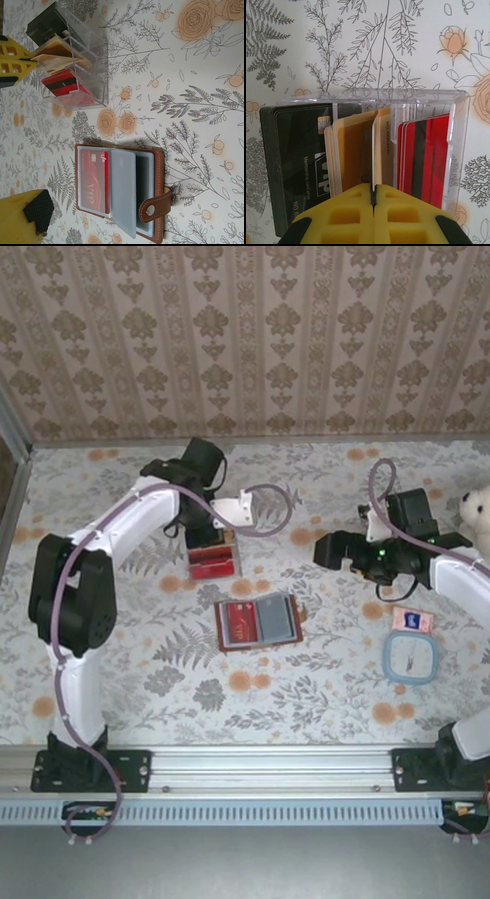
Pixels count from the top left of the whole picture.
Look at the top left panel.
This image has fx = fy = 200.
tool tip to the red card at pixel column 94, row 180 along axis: 14.9cm
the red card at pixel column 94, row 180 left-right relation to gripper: left
